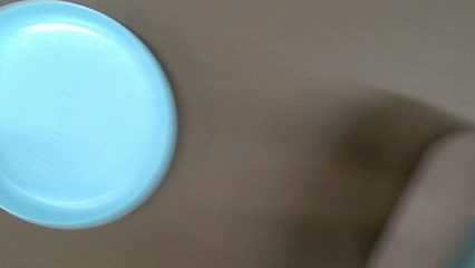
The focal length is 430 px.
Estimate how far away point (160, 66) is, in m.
0.366
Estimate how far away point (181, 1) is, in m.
0.358
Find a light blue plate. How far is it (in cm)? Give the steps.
Location: (57, 105)
Opposite edges: (56, 1), (56, 227)
Size in the image = 227 - 1 = 226 px
Actual size ~ 18.8 cm
Distance from the camera = focal length * actual size / size in the image = 430 * 18.8 / 226 = 35.8 cm
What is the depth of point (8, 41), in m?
0.346
